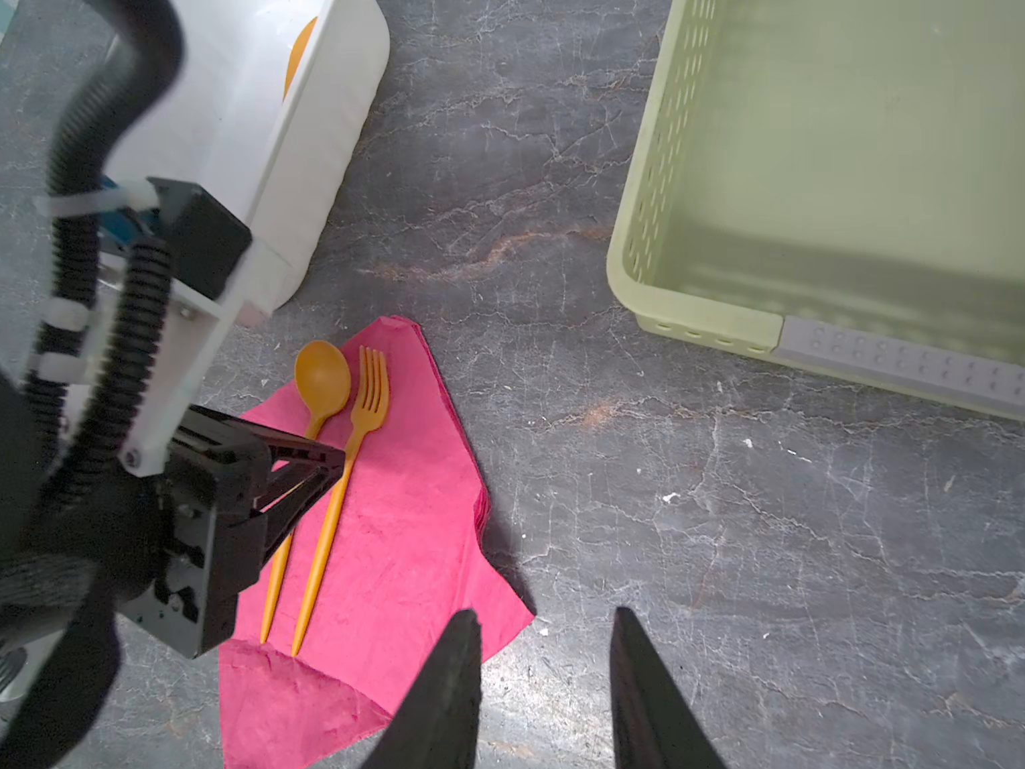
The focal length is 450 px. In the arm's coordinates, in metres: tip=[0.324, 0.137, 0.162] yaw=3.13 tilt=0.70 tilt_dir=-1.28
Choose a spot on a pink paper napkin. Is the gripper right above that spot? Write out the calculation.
Pink paper napkin: pixel (410, 571)
Where the gripper would land: (607, 544)
Error right in the picture ≈ -0.113 m
Error up in the picture ≈ -0.016 m
Picture right, in the arm's axes = (cos(yaw), sin(yaw)) = (cos(3.13), sin(3.13)) = (-1.000, 0.012)
Picture up, in the arm's axes = (-sin(yaw), cos(yaw)) = (-0.012, -1.000)
Move = error right · picture right + error up · picture up = -0.113 · (-1.000, 0.012) + (-0.016) · (-0.012, -1.000) = (0.113, 0.015) m
New position = tip + move = (0.324, 0.137) + (0.113, 0.015) = (0.437, 0.152) m
Distance to move = √(0.113² + 0.015²) = 0.114 m
Lined up (within 0.02 m)? 0.114 ≥ 0.02, so no
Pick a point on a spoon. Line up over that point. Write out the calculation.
Spoon: pixel (321, 361)
Where the gripper would land: (607, 544)
Error right in the picture ≈ -0.169 m
Error up in the picture ≈ 0.099 m
Picture right, in the arm's axes = (cos(yaw), sin(yaw)) = (cos(3.13), sin(3.13)) = (-1.000, 0.012)
Picture up, in the arm's axes = (-sin(yaw), cos(yaw)) = (-0.012, -1.000)
Move = error right · picture right + error up · picture up = -0.169 · (-1.000, 0.012) + 0.099 · (-0.012, -1.000) = (0.168, -0.101) m
New position = tip + move = (0.324, 0.137) + (0.168, -0.101) = (0.492, 0.036) m
Distance to move = √(0.168² + (-0.101)²) = 0.196 m
Lined up already (within 0.02 m)? 0.196 ≥ 0.02, so no
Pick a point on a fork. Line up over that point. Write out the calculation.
Fork: pixel (374, 381)
Where the gripper would land: (607, 544)
Error right in the picture ≈ -0.139 m
Error up in the picture ≈ 0.088 m
Picture right, in the arm's axes = (cos(yaw), sin(yaw)) = (cos(3.13), sin(3.13)) = (-1.000, 0.012)
Picture up, in the arm's axes = (-sin(yaw), cos(yaw)) = (-0.012, -1.000)
Move = error right · picture right + error up · picture up = -0.139 · (-1.000, 0.012) + 0.088 · (-0.012, -1.000) = (0.138, -0.090) m
New position = tip + move = (0.324, 0.137) + (0.138, -0.090) = (0.462, 0.047) m
Distance to move = √(0.138² + (-0.090)²) = 0.165 m
Lined up already (within 0.02 m)? 0.165 ≥ 0.02, so no
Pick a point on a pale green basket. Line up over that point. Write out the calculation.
Pale green basket: pixel (910, 210)
Where the gripper would land: (607, 544)
Error right in the picture ≈ 0.156 m
Error up in the picture ≈ 0.154 m
Picture right, in the arm's axes = (cos(yaw), sin(yaw)) = (cos(3.13), sin(3.13)) = (-1.000, 0.012)
Picture up, in the arm's axes = (-sin(yaw), cos(yaw)) = (-0.012, -1.000)
Move = error right · picture right + error up · picture up = 0.156 · (-1.000, 0.012) + 0.154 · (-0.012, -1.000) = (-0.158, -0.152) m
New position = tip + move = (0.324, 0.137) + (-0.158, -0.152) = (0.166, -0.015) m
Distance to move = √((-0.158)² + (-0.152)²) = 0.219 m
Lined up already (within 0.02 m)? 0.219 ≥ 0.02, so no
